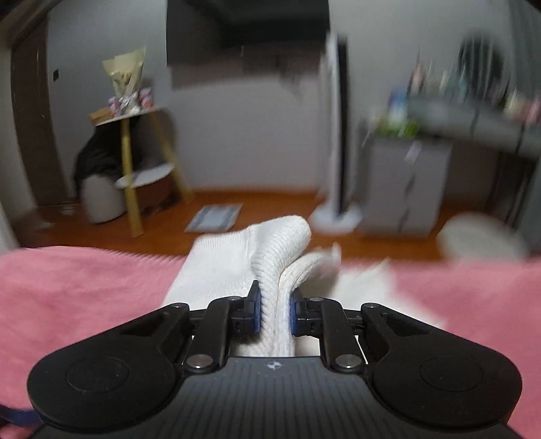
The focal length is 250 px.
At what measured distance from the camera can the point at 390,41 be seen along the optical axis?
99.4cm

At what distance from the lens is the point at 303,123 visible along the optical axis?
1428 mm

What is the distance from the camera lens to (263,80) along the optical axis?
1.318 metres

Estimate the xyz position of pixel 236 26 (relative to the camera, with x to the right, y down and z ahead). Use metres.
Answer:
(-0.206, -1.111, 1.056)

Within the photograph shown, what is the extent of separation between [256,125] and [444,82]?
1197 mm

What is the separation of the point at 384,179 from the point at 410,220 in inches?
10.78

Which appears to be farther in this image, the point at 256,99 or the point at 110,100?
the point at 256,99

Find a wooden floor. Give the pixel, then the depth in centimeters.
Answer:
(270,209), 155.6 centimeters

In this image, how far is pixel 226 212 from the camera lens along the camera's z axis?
1545 millimetres

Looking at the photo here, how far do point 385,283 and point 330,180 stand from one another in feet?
3.605

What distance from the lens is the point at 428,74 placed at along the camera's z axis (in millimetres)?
1003

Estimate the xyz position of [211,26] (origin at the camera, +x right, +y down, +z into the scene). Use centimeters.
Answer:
(-35.3, -113.9, 106.0)

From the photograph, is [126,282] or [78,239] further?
[78,239]

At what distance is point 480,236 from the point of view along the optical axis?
1148 mm

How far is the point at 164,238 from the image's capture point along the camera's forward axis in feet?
4.366

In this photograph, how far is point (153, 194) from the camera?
1.521 meters

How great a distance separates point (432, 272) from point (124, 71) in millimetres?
1643

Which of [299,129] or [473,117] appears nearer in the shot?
[473,117]
